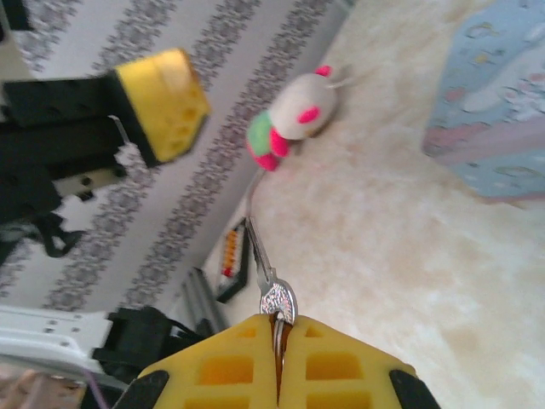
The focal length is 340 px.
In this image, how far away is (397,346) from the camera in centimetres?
25.9

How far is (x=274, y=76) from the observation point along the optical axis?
0.756 m

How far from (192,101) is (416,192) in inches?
9.35

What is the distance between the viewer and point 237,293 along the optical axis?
521 mm

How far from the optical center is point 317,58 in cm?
78.3

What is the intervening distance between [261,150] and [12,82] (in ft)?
1.500

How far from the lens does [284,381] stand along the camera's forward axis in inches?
2.42

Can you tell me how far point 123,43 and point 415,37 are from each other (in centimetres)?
52.3

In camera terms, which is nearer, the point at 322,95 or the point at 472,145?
the point at 472,145

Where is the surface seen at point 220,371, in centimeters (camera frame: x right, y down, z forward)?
(-1.1, 3.5, 7.3)

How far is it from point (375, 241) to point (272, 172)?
1.147 ft

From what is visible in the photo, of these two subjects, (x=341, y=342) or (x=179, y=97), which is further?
(x=179, y=97)

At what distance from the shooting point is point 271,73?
0.753m

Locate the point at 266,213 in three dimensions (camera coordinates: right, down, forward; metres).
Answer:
(-0.010, 0.009, 0.578)

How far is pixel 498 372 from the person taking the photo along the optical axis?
19.7 centimetres

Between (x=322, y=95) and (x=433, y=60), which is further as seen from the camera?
(x=322, y=95)

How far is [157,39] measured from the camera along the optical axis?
659 millimetres
